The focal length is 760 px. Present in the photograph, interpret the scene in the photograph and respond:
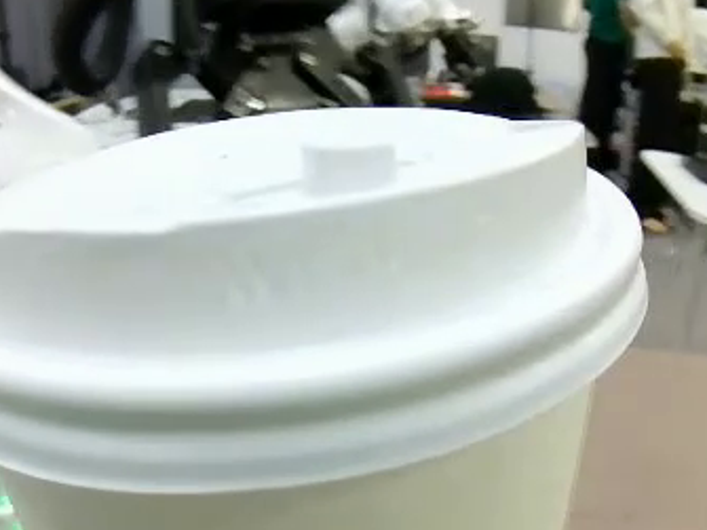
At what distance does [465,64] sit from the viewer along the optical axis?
7.120 feet

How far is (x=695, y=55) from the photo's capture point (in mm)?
4358

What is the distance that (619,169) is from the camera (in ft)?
14.400

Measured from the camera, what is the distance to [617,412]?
72.6 cm

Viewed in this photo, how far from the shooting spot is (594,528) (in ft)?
1.845

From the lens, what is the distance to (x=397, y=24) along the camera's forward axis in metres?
2.146

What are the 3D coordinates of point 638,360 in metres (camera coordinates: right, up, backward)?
(0.324, -0.102, -0.830)

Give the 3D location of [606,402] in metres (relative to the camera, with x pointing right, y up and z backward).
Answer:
(0.259, -0.134, -0.746)

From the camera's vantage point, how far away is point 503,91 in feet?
6.817

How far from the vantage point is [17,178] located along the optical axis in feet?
2.144

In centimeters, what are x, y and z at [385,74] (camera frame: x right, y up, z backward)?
(1.9, 10.4, -41.5)

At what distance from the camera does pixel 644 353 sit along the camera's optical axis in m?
0.851
